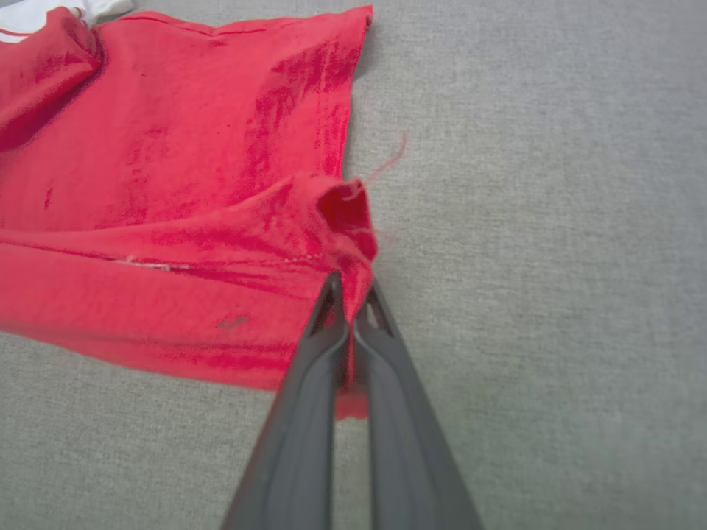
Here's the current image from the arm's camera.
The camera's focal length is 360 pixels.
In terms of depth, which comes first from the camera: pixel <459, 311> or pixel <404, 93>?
Pixel <459, 311>
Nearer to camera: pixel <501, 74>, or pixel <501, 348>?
Pixel <501, 348>
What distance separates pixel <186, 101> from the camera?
8.2 inches
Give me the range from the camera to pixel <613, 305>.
5.7 inches
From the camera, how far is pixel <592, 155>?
6.7 inches
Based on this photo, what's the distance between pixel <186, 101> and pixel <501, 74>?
7.1 inches
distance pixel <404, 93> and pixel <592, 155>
3.9 inches
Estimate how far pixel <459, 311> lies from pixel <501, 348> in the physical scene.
0.8 inches
